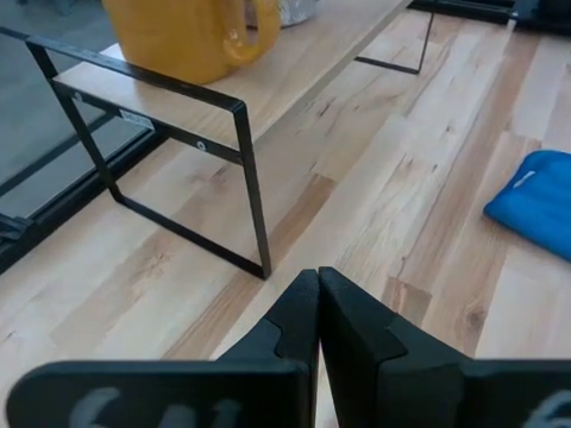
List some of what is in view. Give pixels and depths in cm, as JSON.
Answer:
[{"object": "shelf", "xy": [288, 88], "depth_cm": 28.5}]

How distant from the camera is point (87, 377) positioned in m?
0.035

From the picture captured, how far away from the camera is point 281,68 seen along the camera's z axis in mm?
305

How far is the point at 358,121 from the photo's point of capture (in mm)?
500

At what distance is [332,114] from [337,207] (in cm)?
16.5

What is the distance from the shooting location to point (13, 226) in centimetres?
37.3

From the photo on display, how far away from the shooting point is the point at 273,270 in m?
0.359

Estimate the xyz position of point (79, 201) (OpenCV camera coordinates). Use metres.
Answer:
(-0.225, -0.014, 0.415)

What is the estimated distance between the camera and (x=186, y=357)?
1.008ft

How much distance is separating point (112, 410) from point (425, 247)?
36.3 centimetres

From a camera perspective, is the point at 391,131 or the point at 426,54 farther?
the point at 426,54

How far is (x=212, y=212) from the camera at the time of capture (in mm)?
410

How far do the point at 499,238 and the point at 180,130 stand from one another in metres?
0.308

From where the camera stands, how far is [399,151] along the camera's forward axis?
45.9cm

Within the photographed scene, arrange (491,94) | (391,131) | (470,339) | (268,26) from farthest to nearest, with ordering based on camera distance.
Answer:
(491,94)
(391,131)
(470,339)
(268,26)

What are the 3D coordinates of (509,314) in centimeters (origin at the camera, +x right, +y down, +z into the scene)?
(18.6, 8.4, 31.9)

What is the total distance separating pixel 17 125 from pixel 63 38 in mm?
1012

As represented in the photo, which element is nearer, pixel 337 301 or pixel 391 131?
pixel 337 301
